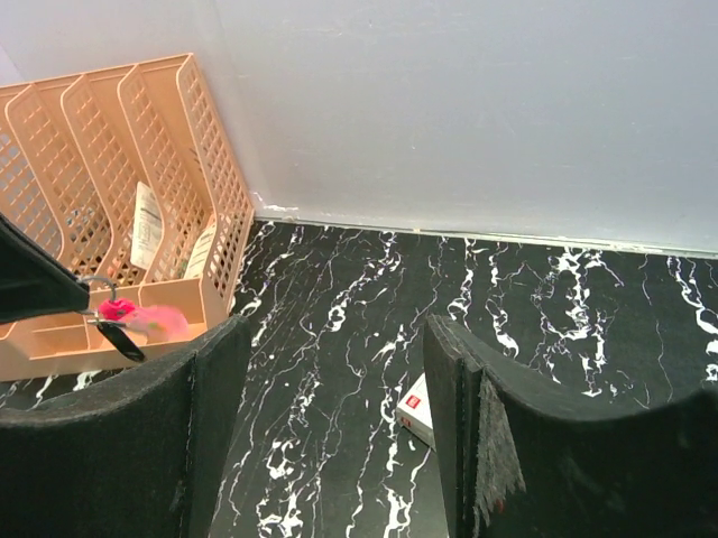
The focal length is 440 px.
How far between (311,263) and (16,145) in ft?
1.578

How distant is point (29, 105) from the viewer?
2.028 feet

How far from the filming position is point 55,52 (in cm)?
69.2

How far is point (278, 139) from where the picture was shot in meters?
0.680

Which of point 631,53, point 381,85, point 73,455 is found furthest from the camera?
point 381,85

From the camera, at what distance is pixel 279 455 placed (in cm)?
46.8

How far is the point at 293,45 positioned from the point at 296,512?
55.1 cm

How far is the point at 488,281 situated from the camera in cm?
59.0

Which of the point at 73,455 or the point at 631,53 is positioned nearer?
the point at 73,455

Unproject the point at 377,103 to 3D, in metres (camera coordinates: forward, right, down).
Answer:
(0.592, 0.024, -0.228)

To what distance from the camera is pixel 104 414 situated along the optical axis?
6.5 cm

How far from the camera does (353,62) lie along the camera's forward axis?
0.563m

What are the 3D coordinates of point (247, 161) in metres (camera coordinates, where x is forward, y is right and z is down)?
(0.730, -0.186, -0.184)

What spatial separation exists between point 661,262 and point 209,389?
0.628 metres

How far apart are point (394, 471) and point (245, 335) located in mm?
353

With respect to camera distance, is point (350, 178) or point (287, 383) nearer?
point (287, 383)

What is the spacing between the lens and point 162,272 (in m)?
0.619

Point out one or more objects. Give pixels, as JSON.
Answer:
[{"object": "thin ring", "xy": [99, 286]}]
